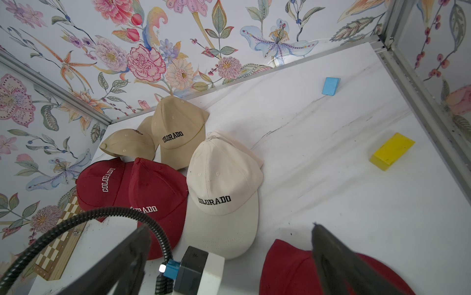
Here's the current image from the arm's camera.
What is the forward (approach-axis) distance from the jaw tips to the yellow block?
around 195 mm
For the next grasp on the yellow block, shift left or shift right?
right
